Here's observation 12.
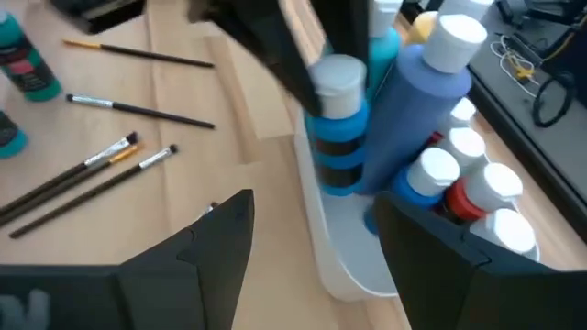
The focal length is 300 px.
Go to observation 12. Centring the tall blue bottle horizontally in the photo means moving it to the left.
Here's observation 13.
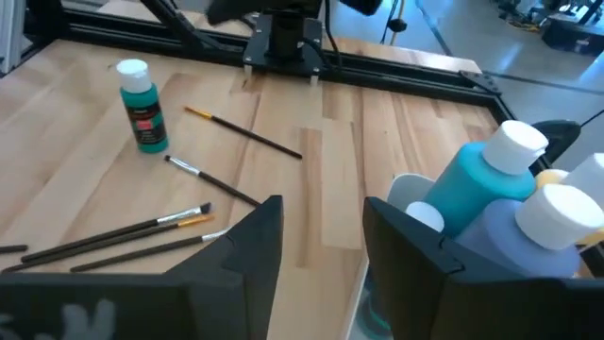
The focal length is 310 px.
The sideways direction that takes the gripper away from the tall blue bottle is left.
